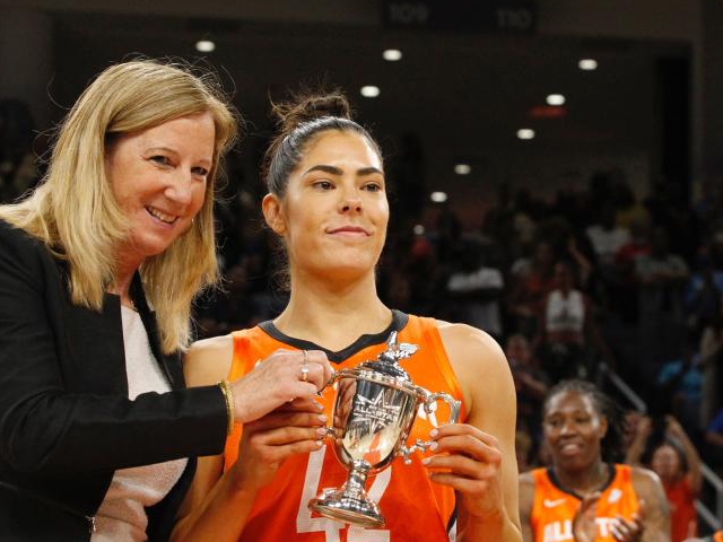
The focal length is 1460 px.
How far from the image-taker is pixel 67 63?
1739 centimetres

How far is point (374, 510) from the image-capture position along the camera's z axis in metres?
2.53

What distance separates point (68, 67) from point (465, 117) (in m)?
5.78

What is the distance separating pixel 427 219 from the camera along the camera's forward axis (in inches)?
638

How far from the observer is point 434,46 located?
17.5 meters

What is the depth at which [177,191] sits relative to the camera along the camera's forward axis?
2.53 meters

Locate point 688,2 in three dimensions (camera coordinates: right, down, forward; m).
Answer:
(3.80, -3.11, 16.92)

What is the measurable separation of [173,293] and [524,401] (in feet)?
27.4

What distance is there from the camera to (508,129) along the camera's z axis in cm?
2073

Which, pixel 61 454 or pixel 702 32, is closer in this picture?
pixel 61 454

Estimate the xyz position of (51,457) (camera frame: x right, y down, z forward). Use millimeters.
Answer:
(-465, 280, 2197)

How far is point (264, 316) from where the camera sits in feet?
40.2

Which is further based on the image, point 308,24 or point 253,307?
point 308,24

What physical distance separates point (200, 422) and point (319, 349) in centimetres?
66

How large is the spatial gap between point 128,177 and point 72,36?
14.8 metres

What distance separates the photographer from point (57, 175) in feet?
8.22

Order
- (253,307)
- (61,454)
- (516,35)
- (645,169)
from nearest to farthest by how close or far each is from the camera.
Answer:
(61,454) < (253,307) < (516,35) < (645,169)

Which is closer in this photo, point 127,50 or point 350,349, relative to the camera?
point 350,349

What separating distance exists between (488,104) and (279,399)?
57.7 feet

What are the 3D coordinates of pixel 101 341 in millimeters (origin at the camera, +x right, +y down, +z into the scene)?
(-438, 119, 2462)

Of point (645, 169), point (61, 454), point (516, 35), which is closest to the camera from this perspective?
point (61, 454)

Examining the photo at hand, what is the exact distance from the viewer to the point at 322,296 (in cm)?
295

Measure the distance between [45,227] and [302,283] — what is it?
67cm
